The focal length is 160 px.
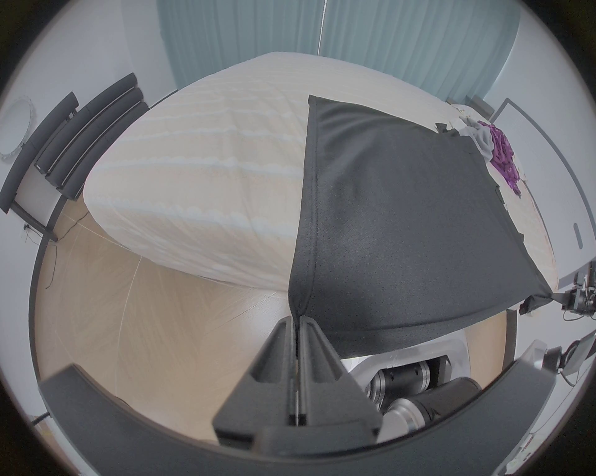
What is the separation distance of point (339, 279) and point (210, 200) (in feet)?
0.54

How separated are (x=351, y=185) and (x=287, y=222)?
9.3cm

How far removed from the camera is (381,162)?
213 millimetres

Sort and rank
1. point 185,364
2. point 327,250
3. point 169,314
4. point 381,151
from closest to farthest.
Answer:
point 327,250
point 381,151
point 185,364
point 169,314

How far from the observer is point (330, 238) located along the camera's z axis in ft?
0.48

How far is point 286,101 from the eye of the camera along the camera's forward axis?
0.28 meters

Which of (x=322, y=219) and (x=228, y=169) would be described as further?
(x=228, y=169)

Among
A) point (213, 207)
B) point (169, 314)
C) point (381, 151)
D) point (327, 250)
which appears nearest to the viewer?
point (327, 250)

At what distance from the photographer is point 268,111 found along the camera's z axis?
25.8 cm

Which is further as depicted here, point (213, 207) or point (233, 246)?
point (233, 246)

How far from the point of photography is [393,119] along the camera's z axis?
28.7 centimetres

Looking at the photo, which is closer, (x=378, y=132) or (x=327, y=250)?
(x=327, y=250)

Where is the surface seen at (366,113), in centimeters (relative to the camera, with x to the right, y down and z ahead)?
(14.8, -26.8, 27.5)

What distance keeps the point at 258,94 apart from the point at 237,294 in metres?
0.59

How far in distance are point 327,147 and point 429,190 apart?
174 mm

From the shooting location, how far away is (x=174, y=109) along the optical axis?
26.5 centimetres

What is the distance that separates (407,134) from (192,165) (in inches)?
15.88

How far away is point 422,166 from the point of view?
22.4 cm

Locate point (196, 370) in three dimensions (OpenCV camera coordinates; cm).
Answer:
(-34.2, 45.0, 38.9)

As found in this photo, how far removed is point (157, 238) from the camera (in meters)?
0.23

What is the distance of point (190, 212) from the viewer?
172 mm

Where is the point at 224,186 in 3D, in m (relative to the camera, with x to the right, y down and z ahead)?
(-0.088, -0.063, 0.178)

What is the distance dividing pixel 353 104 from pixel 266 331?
0.69m
